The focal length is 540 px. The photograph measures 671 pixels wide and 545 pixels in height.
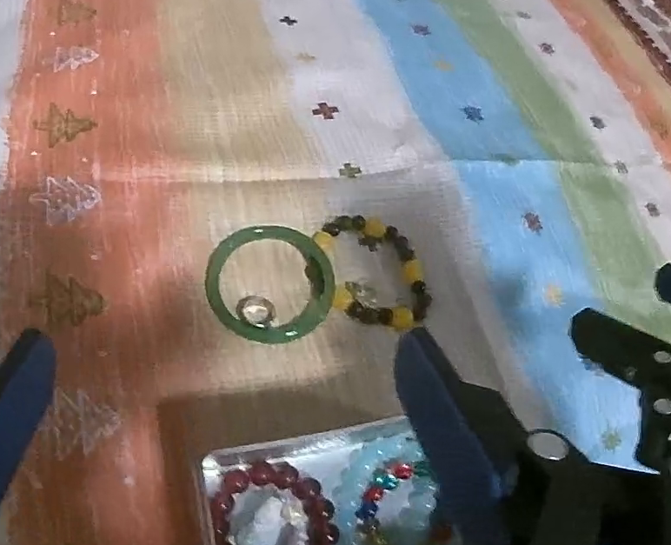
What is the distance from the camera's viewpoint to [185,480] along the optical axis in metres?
0.24

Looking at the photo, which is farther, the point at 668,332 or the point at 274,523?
the point at 668,332

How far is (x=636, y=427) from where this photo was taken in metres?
0.34

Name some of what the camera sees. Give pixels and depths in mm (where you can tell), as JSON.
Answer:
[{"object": "dark red bead bracelet", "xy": [274, 531]}, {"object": "striped cloth", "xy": [76, 114], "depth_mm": 316}, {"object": "yellow-and-brown bead bracelet", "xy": [376, 268]}]

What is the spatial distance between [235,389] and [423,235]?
6.44 inches

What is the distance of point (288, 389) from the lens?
0.927 feet

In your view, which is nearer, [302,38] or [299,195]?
[299,195]

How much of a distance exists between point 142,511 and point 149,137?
0.759 ft

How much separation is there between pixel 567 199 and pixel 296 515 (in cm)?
33.2

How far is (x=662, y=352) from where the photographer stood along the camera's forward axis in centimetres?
15.5

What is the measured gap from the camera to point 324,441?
0.23 metres

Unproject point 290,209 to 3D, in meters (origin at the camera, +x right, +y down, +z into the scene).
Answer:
(-0.028, -0.039, 0.336)

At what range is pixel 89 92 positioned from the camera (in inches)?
12.89

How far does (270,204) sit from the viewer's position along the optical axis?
33.2cm

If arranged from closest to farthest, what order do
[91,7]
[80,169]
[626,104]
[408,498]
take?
[408,498] < [80,169] < [91,7] < [626,104]

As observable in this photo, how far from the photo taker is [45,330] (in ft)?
0.81

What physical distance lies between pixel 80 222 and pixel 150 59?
0.506 feet

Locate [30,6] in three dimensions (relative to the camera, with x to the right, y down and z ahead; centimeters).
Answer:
(-24.7, -21.9, 34.9)
